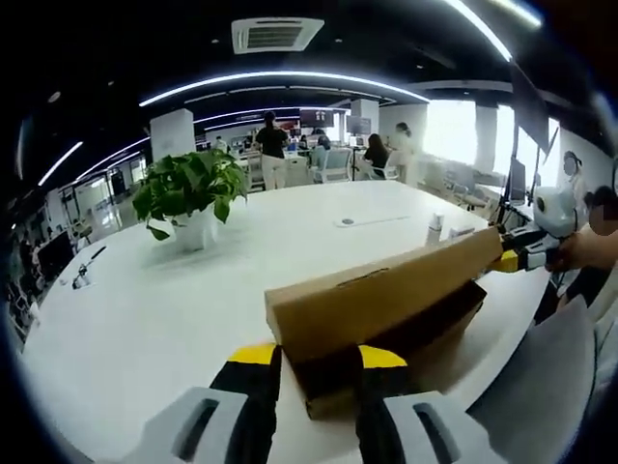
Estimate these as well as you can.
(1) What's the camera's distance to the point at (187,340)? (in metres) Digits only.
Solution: 0.277
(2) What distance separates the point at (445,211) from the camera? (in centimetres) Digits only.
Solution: 79.6
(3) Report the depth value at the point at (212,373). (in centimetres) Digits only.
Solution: 23.3
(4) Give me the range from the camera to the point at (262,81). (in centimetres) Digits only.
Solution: 327.9
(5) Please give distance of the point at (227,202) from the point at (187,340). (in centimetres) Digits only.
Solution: 35.5
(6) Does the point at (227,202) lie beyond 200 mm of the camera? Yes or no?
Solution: Yes
